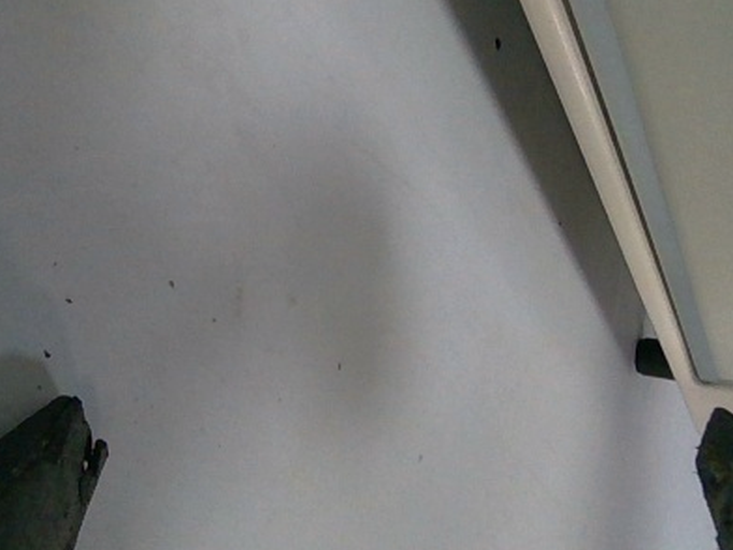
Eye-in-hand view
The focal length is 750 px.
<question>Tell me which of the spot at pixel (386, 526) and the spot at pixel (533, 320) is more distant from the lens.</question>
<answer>the spot at pixel (533, 320)</answer>
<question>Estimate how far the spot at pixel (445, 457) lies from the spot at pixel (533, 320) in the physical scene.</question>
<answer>approx. 68 mm</answer>
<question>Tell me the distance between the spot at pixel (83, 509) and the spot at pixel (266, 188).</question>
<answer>approx. 61 mm</answer>
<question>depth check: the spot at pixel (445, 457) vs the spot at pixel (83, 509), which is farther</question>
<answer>the spot at pixel (445, 457)</answer>
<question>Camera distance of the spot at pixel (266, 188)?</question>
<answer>approx. 130 mm</answer>
